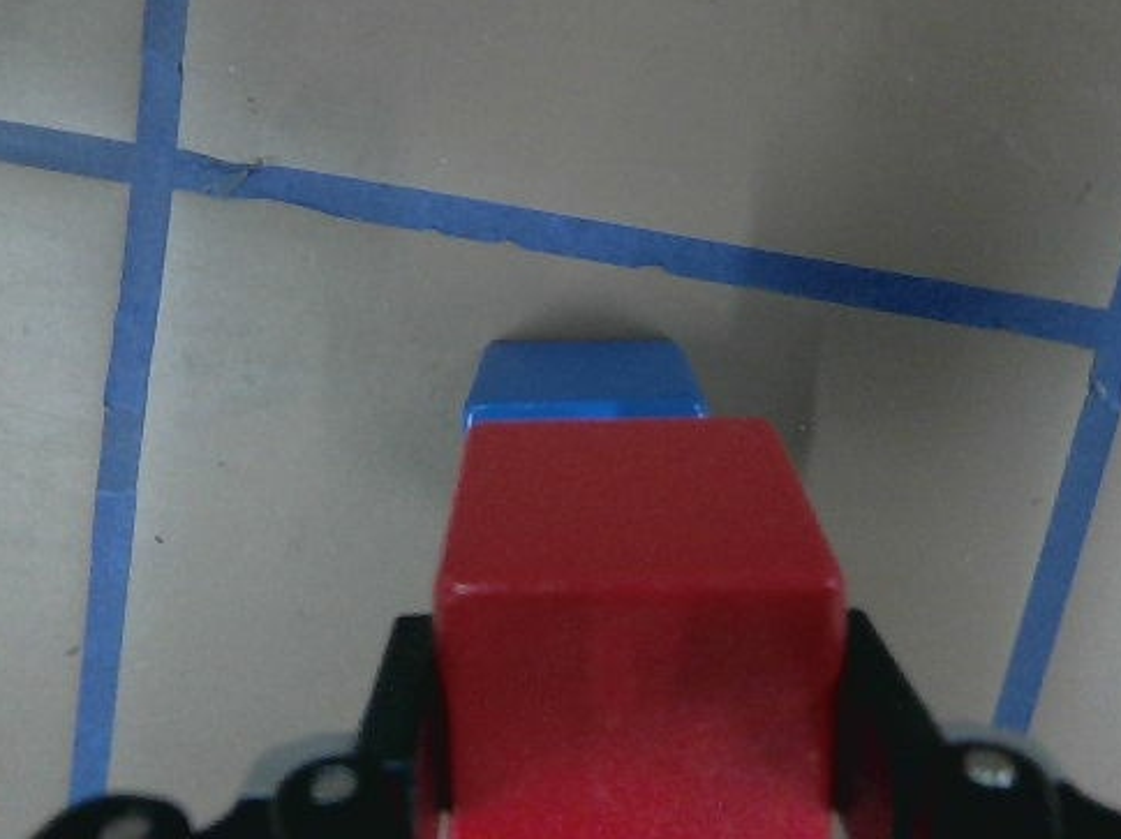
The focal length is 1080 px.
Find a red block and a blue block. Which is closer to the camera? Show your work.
Red block: pixel (643, 609), depth ≈ 13.3 cm
Blue block: pixel (525, 382), depth ≈ 23.2 cm
Compare the depths: 13.3 < 23.2
Answer: red block
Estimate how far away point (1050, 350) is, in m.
0.26
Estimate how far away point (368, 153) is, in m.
0.26
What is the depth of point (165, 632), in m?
0.28
